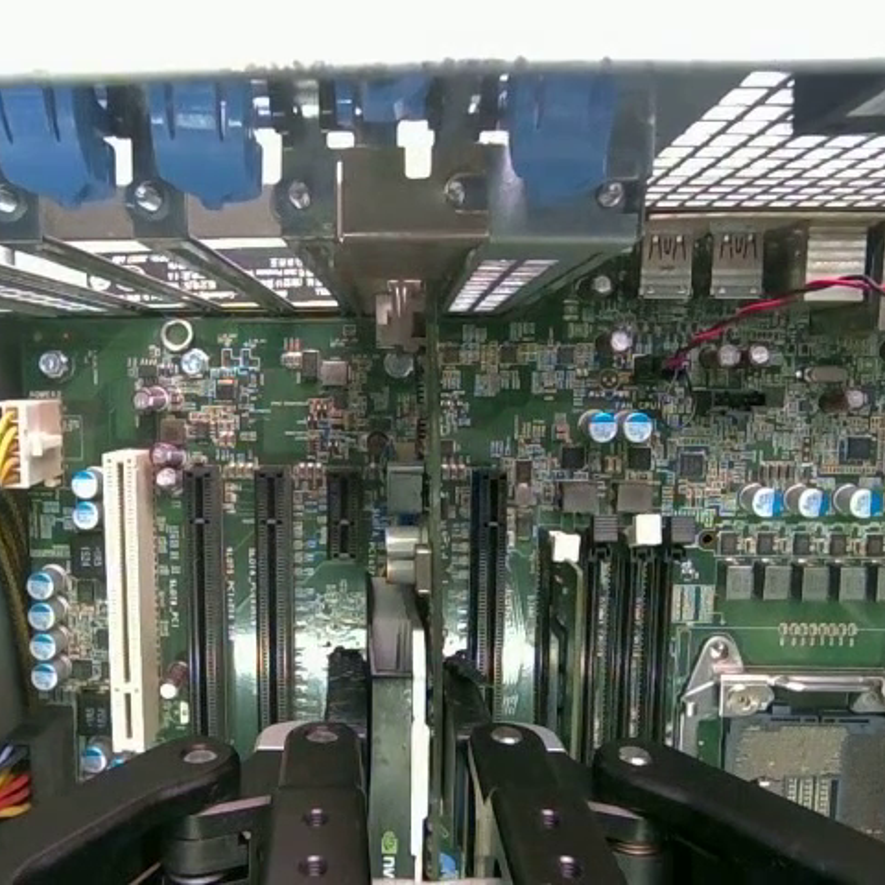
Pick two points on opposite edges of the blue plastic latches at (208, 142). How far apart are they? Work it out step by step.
Actual span ≈ 1.2 cm
Edges: (153, 149), (256, 136)
Apparent span = sqrt((256 - 153)^2 + (149 - 136)^2) = 104 px
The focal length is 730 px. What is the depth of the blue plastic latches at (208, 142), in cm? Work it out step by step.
Depth = focal length * actual span / apparent span = 730 * 1.2 / 104 = 8.4 cm
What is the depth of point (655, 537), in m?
0.189
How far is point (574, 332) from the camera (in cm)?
20.2
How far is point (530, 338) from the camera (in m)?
0.203
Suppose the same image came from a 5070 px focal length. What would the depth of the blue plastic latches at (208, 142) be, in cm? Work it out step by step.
Depth = focal length * actual span / apparent span = 5070 * 1.2 / 104 = 58.5 cm
